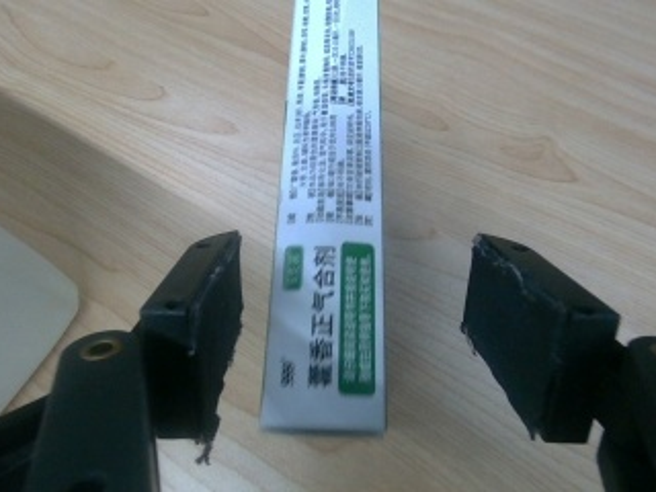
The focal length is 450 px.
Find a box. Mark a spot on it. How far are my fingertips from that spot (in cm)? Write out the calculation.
Where the fingertips would meet: at (345, 280), depth ≈ 11.2 cm
Box: at (335, 247), depth ≈ 11.1 cm
Forward = object depth - fingertip depth = 11.1 - 11.2 = -0.1 cm
Right of the fingertips ≈ -0.3 cm
Down from the fingertips ≈ -0.8 cm
Distance = √(forward² + right² + down²) = √((-0.1)² + (-0.3)² + (-0.8)²) = 0.9 cm
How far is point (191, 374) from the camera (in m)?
0.074
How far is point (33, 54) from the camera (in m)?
0.266
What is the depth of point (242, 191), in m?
0.224
